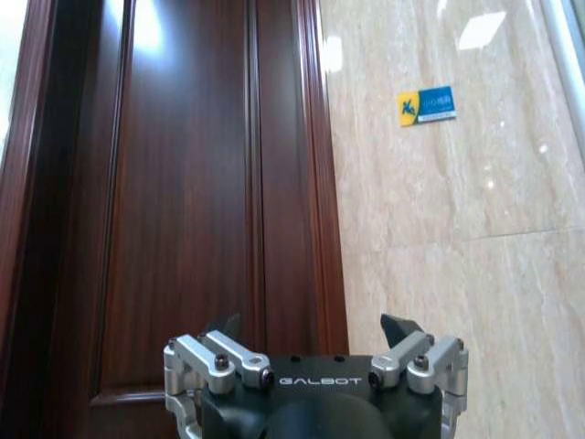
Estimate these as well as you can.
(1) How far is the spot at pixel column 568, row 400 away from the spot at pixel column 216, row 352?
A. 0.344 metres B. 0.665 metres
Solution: B.
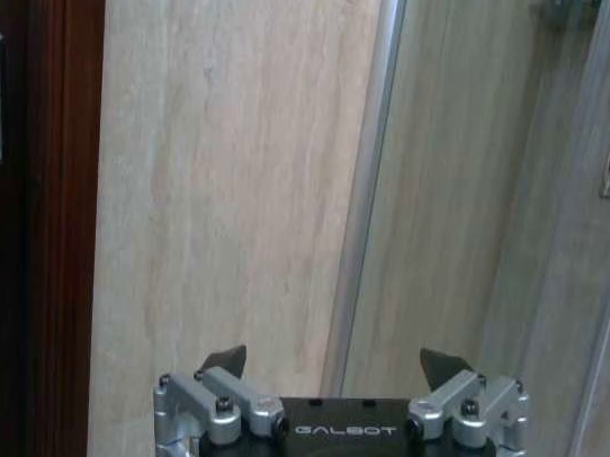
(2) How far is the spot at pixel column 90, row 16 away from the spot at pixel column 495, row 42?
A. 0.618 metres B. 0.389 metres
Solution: A.
